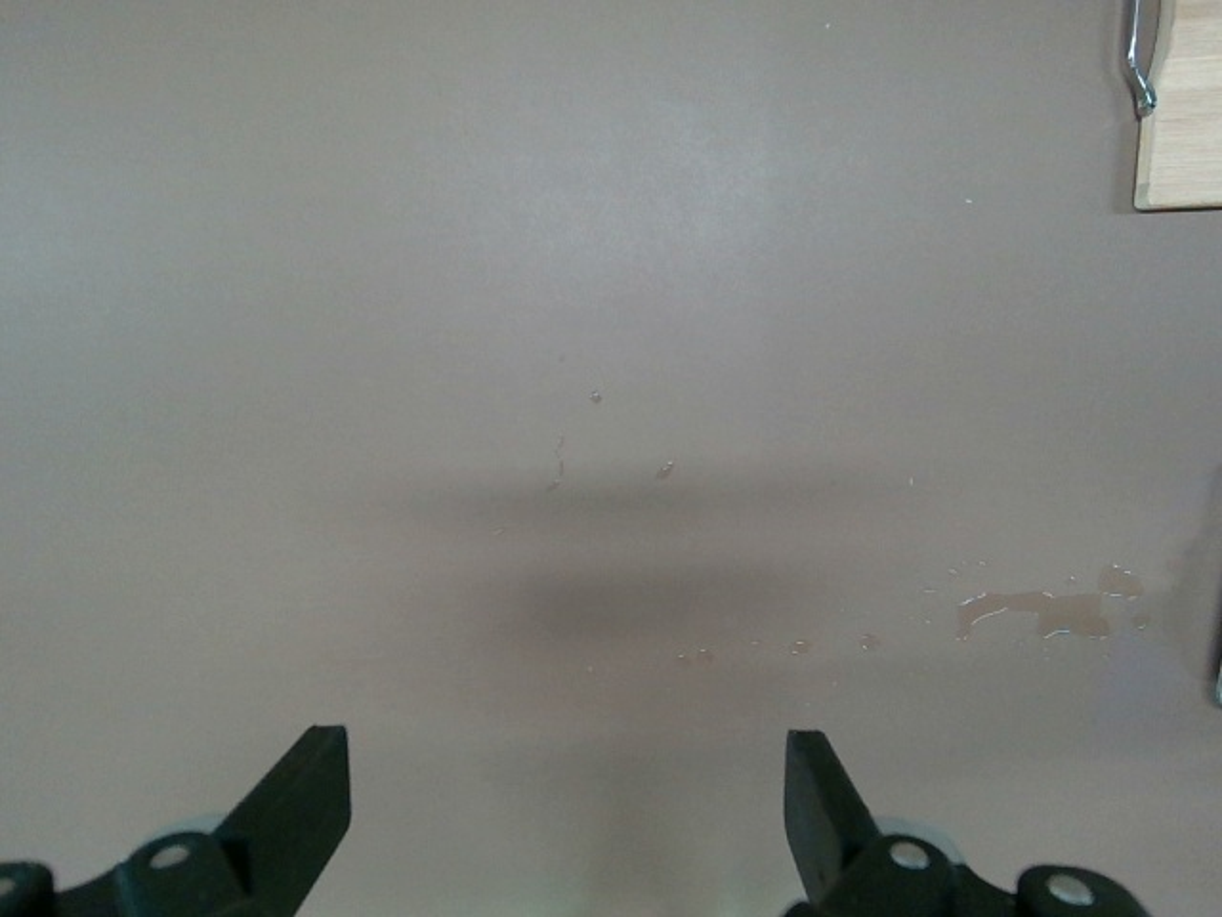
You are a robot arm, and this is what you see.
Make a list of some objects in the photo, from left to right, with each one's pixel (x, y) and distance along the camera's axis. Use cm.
1. clear liquid spill: [1075, 614], 56.8 cm
2. clear liquid spill: [1117, 581], 56.2 cm

